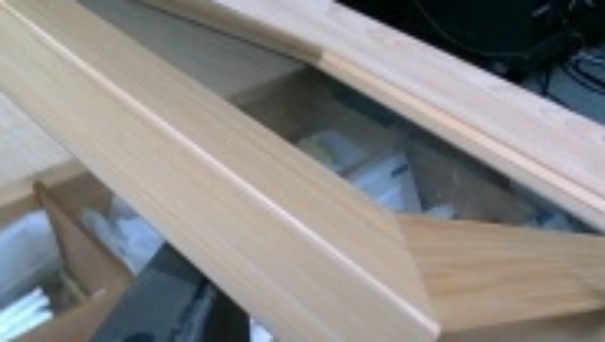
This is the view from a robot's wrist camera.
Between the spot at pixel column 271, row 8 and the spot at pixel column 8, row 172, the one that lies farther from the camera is the spot at pixel column 271, row 8.
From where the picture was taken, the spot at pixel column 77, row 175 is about 0.30 meters away.
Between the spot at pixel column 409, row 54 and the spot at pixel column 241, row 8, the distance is 0.15 meters.
